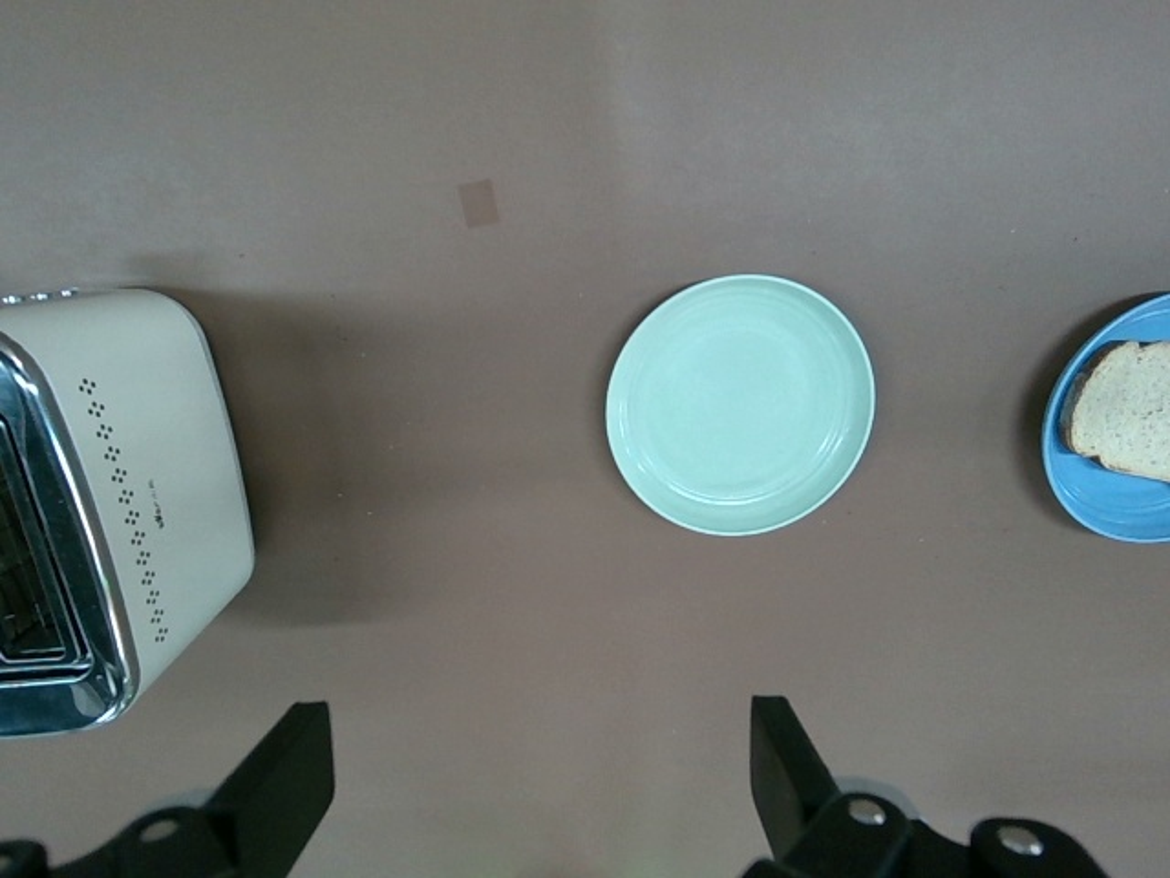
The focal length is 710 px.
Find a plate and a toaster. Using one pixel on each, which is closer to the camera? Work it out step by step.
Plate: at (741, 388), depth ≈ 53.6 cm
Toaster: at (123, 507), depth ≈ 40.7 cm
Comparison: 40.7 < 53.6
Closer: toaster
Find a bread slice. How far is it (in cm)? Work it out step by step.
Pixel: (1116, 416)
Edges: (1115, 342), (1115, 471)
Span in the image = 471 − 342 = 129 px
Actual span ≈ 9.9 cm
Distance from the camera = focal length × actual span ÷ span in the image = 710 × 9.9 ÷ 129 = 54.5 cm
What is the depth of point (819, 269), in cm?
51.6
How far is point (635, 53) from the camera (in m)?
0.473
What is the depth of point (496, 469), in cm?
56.2
